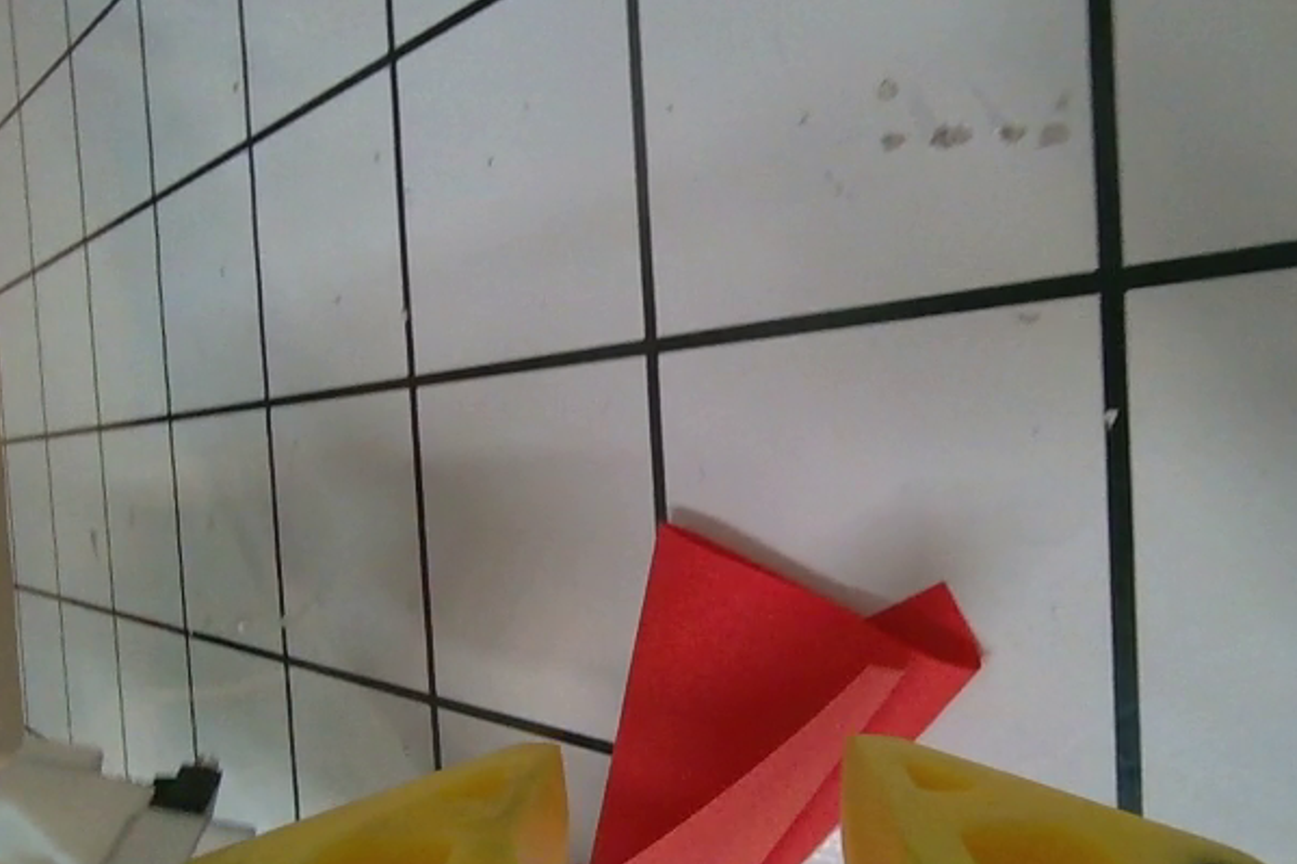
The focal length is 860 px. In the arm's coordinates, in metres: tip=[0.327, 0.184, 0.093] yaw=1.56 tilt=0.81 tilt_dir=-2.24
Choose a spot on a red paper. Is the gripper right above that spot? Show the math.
Red paper: at (756, 674)
Going straight down, the gripper lands at: (983, 652)
Gap right in the picture ~ -0.050 m
Gap up in the picture ~ -0.011 m
Picture right, in the arm's axes = (cos(yaw), sin(yaw)) = (cos(1.56), sin(1.56)) = (0.011, 1.000)
Picture up, in the arm's axes = (-sin(yaw), cos(yaw)) = (-1.000, 0.011)
Move = gap right * picture right + gap up * picture up = -0.050 * (0.011, 1.000) + (-0.011) * (-1.000, 0.011) = (0.010, -0.050) m
Goal = tip + move = (0.327, 0.184) + (0.010, -0.050) = (0.337, 0.134) m
Distance to move = sqrt(0.010**2 + (-0.050)**2) = 0.051 m
Lined up (within 0.02 m)? 0.051 >= 0.02, so no
